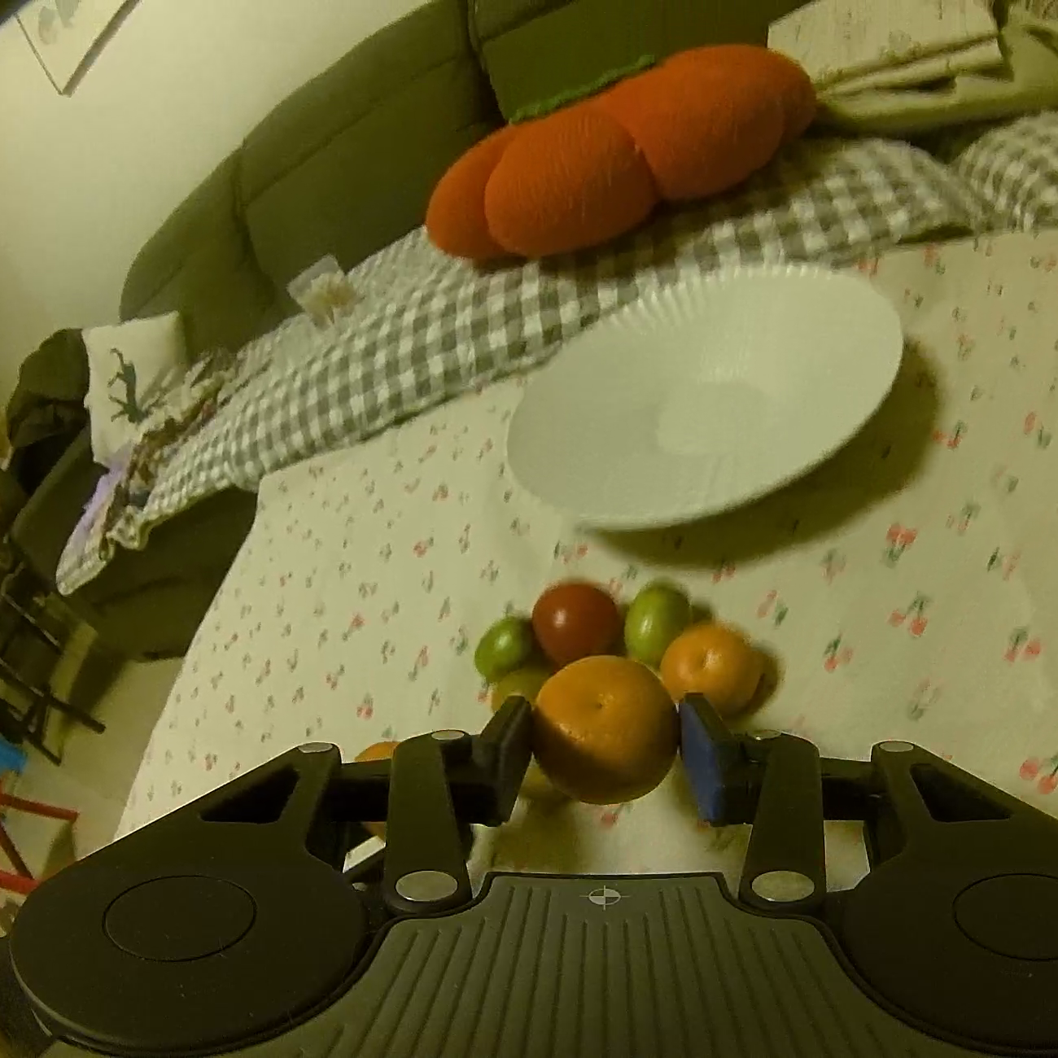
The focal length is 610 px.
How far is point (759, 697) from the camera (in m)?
0.208
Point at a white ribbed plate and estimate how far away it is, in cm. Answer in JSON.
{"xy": [716, 387], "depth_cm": 32.8}
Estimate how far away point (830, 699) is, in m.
0.195
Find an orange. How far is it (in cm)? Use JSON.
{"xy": [603, 718], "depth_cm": 12.7}
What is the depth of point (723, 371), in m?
0.332
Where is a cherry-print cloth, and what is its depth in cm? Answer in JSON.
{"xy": [1014, 582], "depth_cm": 18.6}
